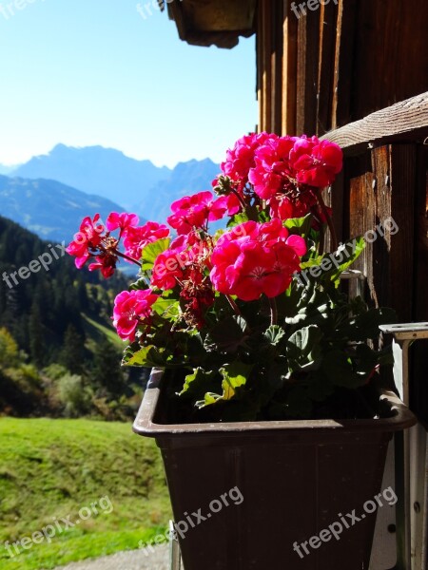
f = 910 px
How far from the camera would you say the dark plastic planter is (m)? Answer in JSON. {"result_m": 0.657}
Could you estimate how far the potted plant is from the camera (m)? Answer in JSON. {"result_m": 0.715}
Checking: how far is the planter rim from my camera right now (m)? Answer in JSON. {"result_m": 0.635}
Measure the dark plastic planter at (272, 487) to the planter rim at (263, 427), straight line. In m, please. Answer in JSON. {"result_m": 0.053}
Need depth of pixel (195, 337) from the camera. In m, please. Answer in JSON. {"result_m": 0.754}
